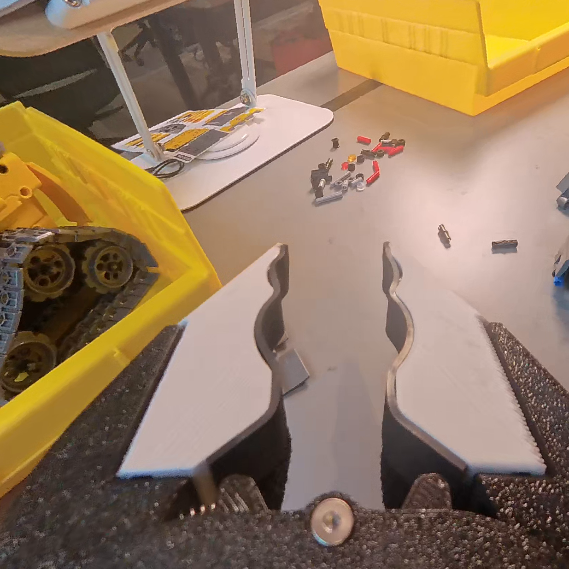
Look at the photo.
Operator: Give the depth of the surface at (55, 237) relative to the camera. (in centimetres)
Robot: Maybe 25.3 centimetres.
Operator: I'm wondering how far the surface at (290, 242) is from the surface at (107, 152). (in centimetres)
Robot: It comes to 13.3 centimetres.
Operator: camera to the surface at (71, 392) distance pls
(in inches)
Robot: The depth is 7.9 inches.
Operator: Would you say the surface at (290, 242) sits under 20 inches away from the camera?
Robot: yes
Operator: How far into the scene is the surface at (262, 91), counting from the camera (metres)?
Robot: 0.550 metres or so.
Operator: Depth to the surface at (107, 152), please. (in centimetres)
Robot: 24.5 centimetres, roughly.
